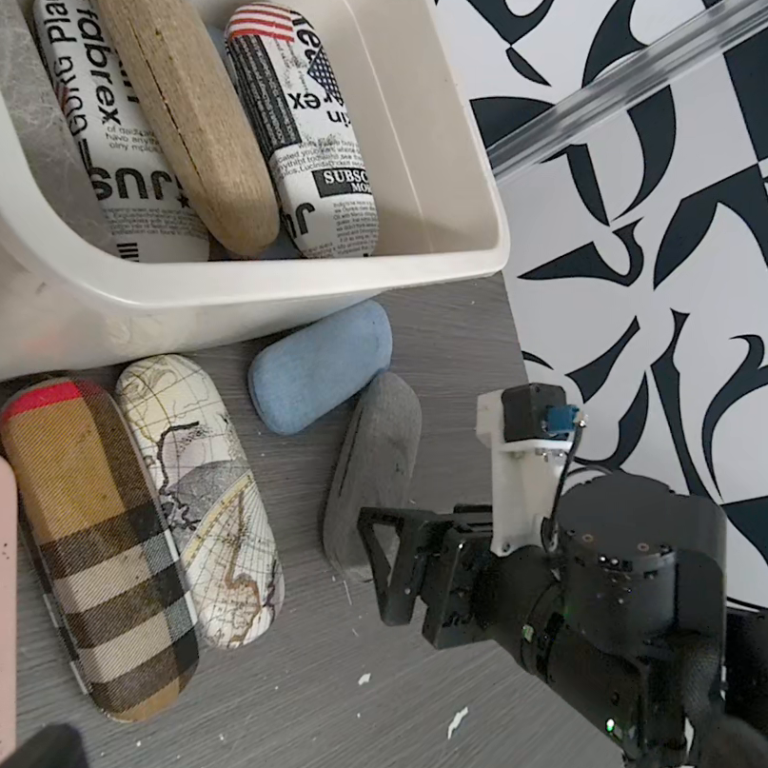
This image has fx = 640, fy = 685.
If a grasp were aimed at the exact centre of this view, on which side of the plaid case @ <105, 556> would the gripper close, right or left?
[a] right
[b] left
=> a
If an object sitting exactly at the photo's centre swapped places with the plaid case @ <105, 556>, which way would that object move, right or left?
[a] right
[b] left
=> b
